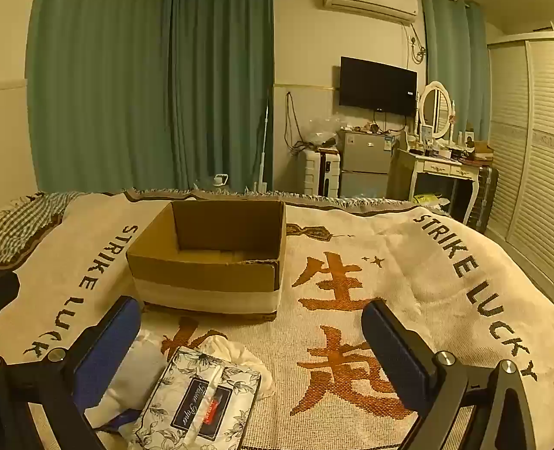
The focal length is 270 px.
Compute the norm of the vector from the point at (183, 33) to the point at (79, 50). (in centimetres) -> 128.6
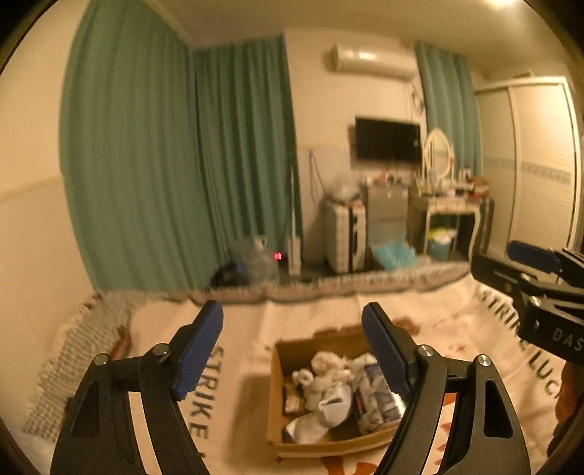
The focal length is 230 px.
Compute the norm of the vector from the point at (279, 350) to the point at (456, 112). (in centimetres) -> 276.6
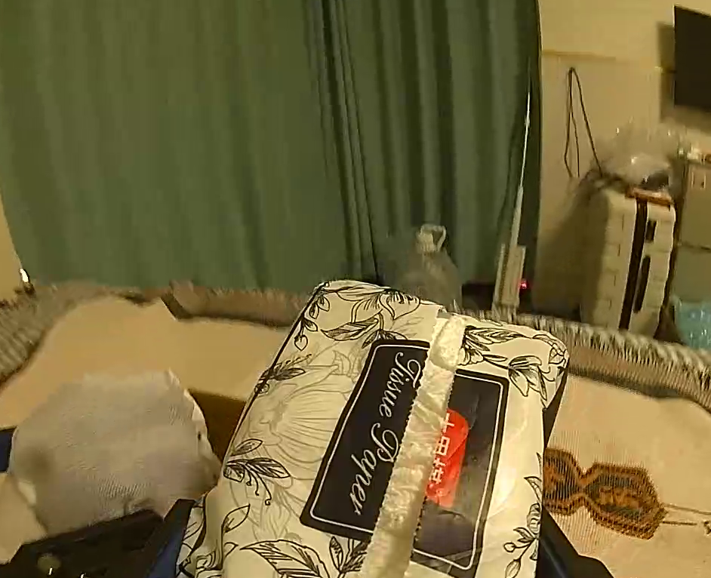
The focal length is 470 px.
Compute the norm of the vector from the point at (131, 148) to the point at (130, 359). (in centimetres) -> 80.4
